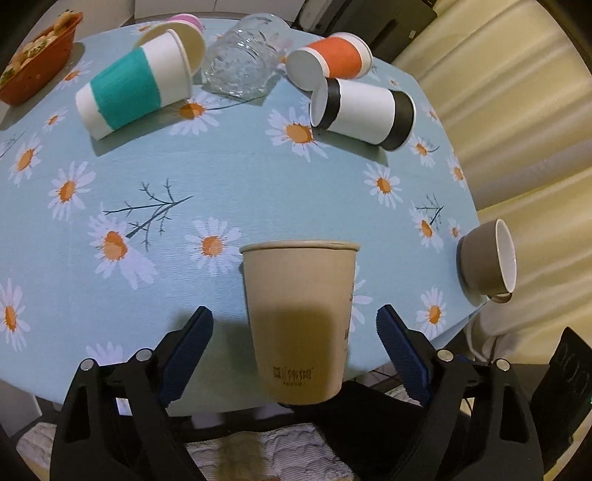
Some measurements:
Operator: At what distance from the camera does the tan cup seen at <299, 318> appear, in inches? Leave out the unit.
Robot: 4.1
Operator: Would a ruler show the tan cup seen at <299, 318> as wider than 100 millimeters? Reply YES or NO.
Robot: NO
